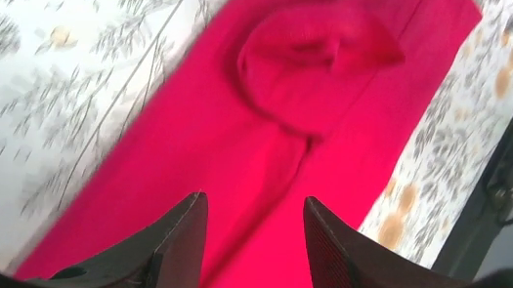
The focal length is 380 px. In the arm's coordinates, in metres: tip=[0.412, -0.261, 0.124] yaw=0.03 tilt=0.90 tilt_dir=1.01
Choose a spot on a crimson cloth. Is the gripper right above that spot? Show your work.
Crimson cloth: pixel (298, 99)
Where the gripper would land: (162, 164)
Offset right in the picture ≈ 0.100 m
Offset up in the picture ≈ 0.037 m
Picture right, in the arm's axes = (cos(yaw), sin(yaw)) = (cos(0.03), sin(0.03)) = (1.000, 0.030)
Picture up, in the arm's axes = (-sin(yaw), cos(yaw)) = (-0.030, 1.000)
Move = offset right × picture right + offset up × picture up = 0.100 × (1.000, 0.030) + 0.037 × (-0.030, 1.000) = (0.099, 0.040) m
Target = tip + move = (0.412, -0.261) + (0.099, 0.040) = (0.511, -0.221) m
Distance to move = √(0.099² + 0.040²) = 0.107 m
Lined up (within 0.02 m)? 0.107 ≥ 0.02, so no
